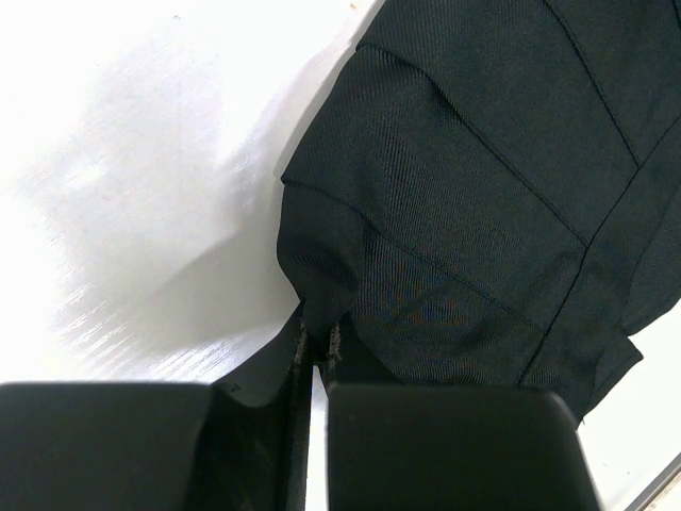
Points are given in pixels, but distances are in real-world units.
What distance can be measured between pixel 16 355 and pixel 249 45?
0.11 metres

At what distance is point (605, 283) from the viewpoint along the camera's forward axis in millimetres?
228

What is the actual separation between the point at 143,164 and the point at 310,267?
0.06 meters

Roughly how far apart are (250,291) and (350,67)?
7.8 centimetres

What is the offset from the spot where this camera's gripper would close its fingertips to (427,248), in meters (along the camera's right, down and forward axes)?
(0.040, -0.021, 0.013)

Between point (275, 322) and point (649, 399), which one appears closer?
point (275, 322)

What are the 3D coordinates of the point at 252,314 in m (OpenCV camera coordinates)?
(-0.030, 0.019, 0.144)

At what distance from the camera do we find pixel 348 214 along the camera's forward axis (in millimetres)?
139

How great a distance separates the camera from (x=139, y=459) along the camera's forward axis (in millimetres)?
31

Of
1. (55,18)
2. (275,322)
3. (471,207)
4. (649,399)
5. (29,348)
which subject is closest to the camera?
(55,18)

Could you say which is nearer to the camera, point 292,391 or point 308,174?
point 292,391

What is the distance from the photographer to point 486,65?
0.15m

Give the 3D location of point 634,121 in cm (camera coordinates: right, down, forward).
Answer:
(14.4, -6.7, 20.2)

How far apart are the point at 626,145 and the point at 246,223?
0.19 metres

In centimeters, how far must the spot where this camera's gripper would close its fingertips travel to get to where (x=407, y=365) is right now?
5.3

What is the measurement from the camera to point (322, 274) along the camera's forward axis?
0.14m

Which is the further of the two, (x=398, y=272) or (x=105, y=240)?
(x=398, y=272)

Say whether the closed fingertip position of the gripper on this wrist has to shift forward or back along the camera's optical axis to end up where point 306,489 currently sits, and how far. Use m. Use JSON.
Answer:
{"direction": "back", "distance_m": 0.062}

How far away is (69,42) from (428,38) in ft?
0.34

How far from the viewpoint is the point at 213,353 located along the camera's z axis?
0.468ft

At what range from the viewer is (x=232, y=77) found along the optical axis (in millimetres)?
117

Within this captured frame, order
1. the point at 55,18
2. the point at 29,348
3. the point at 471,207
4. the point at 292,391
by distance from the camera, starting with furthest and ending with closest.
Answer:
the point at 471,207 → the point at 29,348 → the point at 55,18 → the point at 292,391

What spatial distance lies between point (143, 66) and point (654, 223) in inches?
10.45

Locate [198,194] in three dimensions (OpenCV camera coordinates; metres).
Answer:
(-0.042, -0.019, 0.123)

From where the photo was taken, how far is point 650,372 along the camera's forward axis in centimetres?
27.9

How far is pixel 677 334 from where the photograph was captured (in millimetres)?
276

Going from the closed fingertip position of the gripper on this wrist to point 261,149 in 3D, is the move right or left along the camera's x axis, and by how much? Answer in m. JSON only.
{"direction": "left", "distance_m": 0.018}
